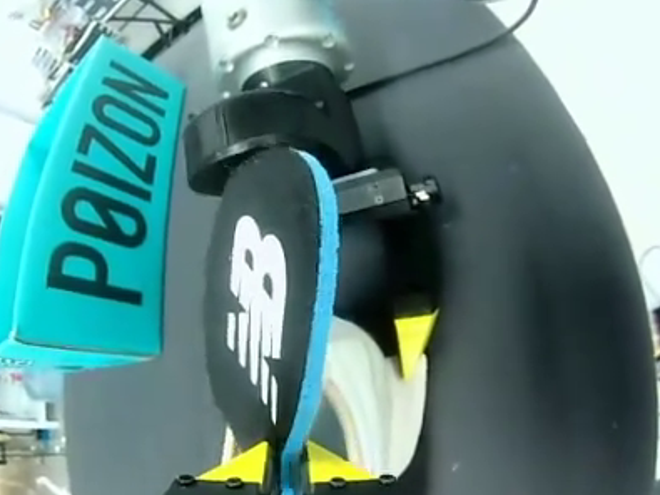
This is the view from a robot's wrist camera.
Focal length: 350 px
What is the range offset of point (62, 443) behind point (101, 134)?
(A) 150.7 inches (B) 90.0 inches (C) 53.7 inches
C
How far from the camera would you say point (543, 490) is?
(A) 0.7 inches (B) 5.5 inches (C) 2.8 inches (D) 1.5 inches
B
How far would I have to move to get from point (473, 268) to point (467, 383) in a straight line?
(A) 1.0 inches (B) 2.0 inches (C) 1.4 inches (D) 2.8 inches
D
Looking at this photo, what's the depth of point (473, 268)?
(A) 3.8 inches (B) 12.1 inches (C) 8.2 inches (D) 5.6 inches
C
